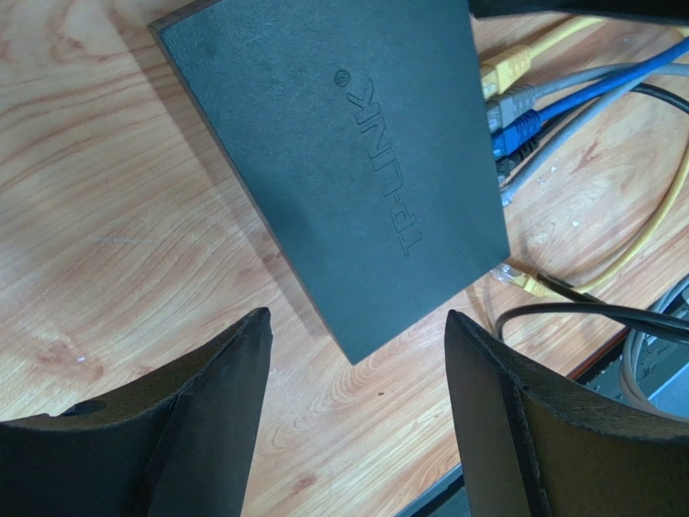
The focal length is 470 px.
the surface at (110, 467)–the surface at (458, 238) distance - 18.2cm.
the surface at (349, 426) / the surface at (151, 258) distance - 16.7cm.
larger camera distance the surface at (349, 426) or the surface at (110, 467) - The surface at (349, 426).
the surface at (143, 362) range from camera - 19.9cm.
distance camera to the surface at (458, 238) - 21.5cm.
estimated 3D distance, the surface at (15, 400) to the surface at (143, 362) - 4.6cm.
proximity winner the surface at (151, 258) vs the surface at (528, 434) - The surface at (528, 434).
